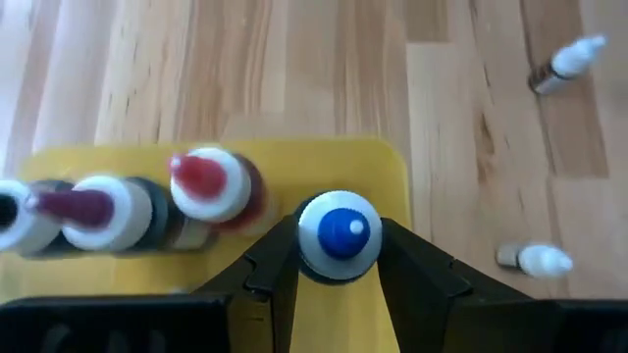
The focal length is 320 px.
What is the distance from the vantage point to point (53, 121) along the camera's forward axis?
0.226 meters

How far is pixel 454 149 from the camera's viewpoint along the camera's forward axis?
21.6 centimetres

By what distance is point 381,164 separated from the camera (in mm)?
157

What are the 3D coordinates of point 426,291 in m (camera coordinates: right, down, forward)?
(0.025, 0.025, 0.072)

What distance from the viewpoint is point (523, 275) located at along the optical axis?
0.198 metres

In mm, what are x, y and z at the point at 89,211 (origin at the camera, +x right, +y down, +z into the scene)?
(-77, 11, 106)

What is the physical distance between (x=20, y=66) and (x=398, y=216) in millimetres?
292

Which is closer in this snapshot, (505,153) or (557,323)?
(557,323)

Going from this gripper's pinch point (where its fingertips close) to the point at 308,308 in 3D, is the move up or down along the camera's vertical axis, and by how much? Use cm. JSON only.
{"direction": "down", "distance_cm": 6.1}

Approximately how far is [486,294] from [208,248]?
178 millimetres

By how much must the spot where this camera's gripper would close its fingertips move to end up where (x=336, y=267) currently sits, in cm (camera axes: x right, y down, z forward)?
(-0.4, 0.6, -1.8)

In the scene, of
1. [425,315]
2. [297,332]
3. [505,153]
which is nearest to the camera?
[425,315]

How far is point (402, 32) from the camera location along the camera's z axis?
0.773ft

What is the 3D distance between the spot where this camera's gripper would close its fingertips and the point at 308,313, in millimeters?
108

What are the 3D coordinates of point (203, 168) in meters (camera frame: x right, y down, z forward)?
(-0.037, -0.004, 0.104)

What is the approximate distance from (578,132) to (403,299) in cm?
21.5

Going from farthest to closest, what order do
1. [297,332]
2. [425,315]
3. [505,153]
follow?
[505,153] → [297,332] → [425,315]

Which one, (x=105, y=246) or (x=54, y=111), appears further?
(x=54, y=111)

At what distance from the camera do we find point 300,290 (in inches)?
7.82

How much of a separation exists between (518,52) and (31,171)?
1.011ft

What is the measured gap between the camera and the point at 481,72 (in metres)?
0.228

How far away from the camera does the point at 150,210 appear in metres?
0.126

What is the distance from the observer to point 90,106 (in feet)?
0.747

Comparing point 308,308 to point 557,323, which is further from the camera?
point 308,308

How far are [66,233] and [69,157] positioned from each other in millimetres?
65

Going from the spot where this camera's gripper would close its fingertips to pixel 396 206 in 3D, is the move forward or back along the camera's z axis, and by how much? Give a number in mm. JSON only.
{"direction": "forward", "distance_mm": 37}

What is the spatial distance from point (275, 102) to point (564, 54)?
186 millimetres
